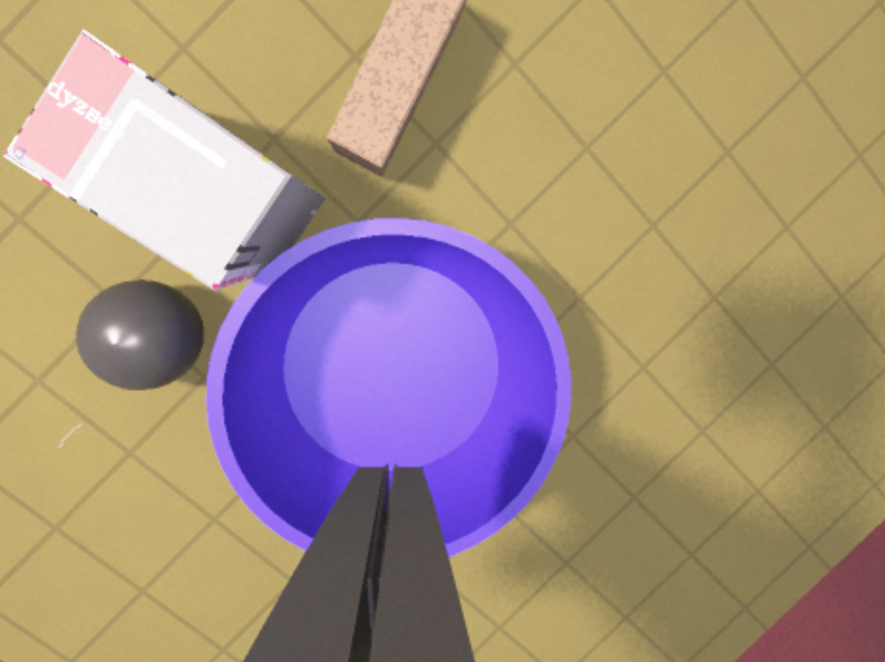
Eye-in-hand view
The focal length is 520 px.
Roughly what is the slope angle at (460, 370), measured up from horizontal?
0°.

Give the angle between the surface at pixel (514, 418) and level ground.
70°.

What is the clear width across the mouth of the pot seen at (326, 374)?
3.8 inches.

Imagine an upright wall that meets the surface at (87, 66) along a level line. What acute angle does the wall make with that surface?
90°.

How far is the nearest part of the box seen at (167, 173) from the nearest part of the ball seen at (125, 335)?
0.8 inches.

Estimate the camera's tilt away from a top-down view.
12°.

